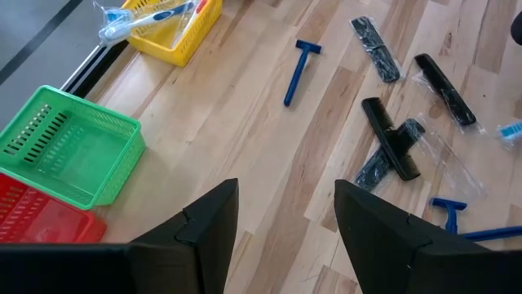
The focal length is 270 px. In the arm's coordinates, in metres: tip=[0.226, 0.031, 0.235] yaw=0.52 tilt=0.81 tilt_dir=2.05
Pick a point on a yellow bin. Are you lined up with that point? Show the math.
Yellow bin: pixel (152, 44)
Where the gripper would land, going straight down: (264, 249)
Offset right in the picture ≈ -0.152 m
Offset up in the picture ≈ 0.250 m
Picture right, in the arm's axes = (cos(yaw), sin(yaw)) = (cos(0.52), sin(0.52)) = (0.868, 0.497)
Picture up, in the arm's axes = (-sin(yaw), cos(yaw)) = (-0.497, 0.868)
Move = offset right · picture right + offset up · picture up = -0.152 · (0.868, 0.497) + 0.250 · (-0.497, 0.868) = (-0.256, 0.141) m
Target = tip + move = (0.226, 0.031) + (-0.256, 0.141) = (-0.030, 0.172) m
Distance to move = √((-0.256)² + 0.141²) = 0.292 m
Lined up (within 0.02 m)? 0.292 ≥ 0.02, so no
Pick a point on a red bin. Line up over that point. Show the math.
Red bin: pixel (41, 220)
Where the gripper would land, going straight down: (264, 249)
Offset right in the picture ≈ -0.285 m
Offset up in the picture ≈ 0.035 m
Picture right, in the arm's axes = (cos(yaw), sin(yaw)) = (cos(0.52), sin(0.52)) = (0.868, 0.497)
Picture up, in the arm's axes = (-sin(yaw), cos(yaw)) = (-0.497, 0.868)
Move = offset right · picture right + offset up · picture up = -0.285 · (0.868, 0.497) + 0.035 · (-0.497, 0.868) = (-0.265, -0.111) m
Target = tip + move = (0.226, 0.031) + (-0.265, -0.111) = (-0.039, -0.080) m
Distance to move = √((-0.265)² + (-0.111)²) = 0.287 m
Lined up already (within 0.02 m)? 0.287 ≥ 0.02, so no
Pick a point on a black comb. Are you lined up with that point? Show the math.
Black comb: pixel (444, 90)
Where the gripper would land, going straight down: (264, 249)
Offset right in the picture ≈ 0.259 m
Offset up in the picture ≈ 0.211 m
Picture right, in the arm's axes = (cos(yaw), sin(yaw)) = (cos(0.52), sin(0.52)) = (0.868, 0.497)
Picture up, in the arm's axes = (-sin(yaw), cos(yaw)) = (-0.497, 0.868)
Move = offset right · picture right + offset up · picture up = 0.259 · (0.868, 0.497) + 0.211 · (-0.497, 0.868) = (0.120, 0.312) m
Target = tip + move = (0.226, 0.031) + (0.120, 0.312) = (0.346, 0.343) m
Distance to move = √(0.120² + 0.312²) = 0.334 m
Lined up (within 0.02 m)? 0.334 ≥ 0.02, so no
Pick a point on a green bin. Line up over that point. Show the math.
Green bin: pixel (73, 143)
Where the gripper would land, going straight down: (264, 249)
Offset right in the picture ≈ -0.266 m
Offset up in the picture ≈ 0.137 m
Picture right, in the arm's axes = (cos(yaw), sin(yaw)) = (cos(0.52), sin(0.52)) = (0.868, 0.497)
Picture up, in the arm's axes = (-sin(yaw), cos(yaw)) = (-0.497, 0.868)
Move = offset right · picture right + offset up · picture up = -0.266 · (0.868, 0.497) + 0.137 · (-0.497, 0.868) = (-0.299, -0.013) m
Target = tip + move = (0.226, 0.031) + (-0.299, -0.013) = (-0.073, 0.018) m
Distance to move = √((-0.299)² + (-0.013)²) = 0.299 m
Lined up already (within 0.02 m)? 0.299 ≥ 0.02, so no
